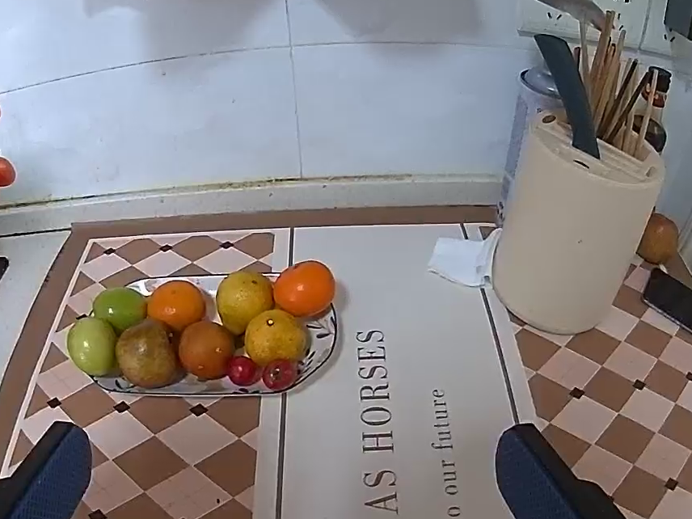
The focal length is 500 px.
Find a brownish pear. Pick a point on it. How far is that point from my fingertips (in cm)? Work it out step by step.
Where the fingertips would meet: at (296, 423), depth ~ 12.9 cm
Brownish pear: at (148, 354), depth ~ 44.9 cm
Forward = object depth - fingertip depth = 44.9 - 12.9 = 32.0 cm
Right of the fingertips ~ -13.5 cm
Down from the fingertips ~ 2.8 cm
Total distance = sqrt(forward**2 + right**2 + down**2) = sqrt(32.0**2 + (-13.5)**2 + 2.8**2) = 34.8 cm
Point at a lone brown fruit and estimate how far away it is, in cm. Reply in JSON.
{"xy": [658, 238], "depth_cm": 52.8}
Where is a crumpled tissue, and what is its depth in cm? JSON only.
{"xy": [461, 257], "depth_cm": 57.8}
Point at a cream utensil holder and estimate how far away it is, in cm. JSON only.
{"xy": [577, 238], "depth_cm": 41.2}
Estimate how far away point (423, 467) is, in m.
0.414
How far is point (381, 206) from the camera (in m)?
0.668
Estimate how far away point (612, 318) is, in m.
0.503
